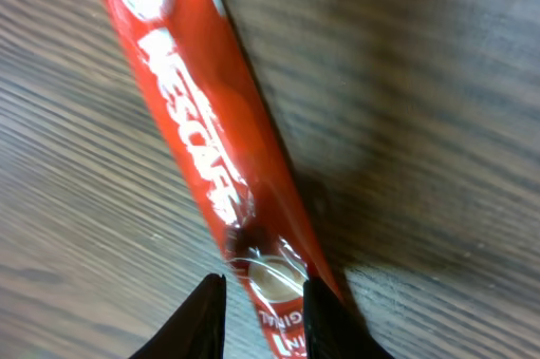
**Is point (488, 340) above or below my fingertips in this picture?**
below

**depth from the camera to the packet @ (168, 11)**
8.1 cm

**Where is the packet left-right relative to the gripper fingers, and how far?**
2.4 cm to the left

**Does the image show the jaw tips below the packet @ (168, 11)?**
yes

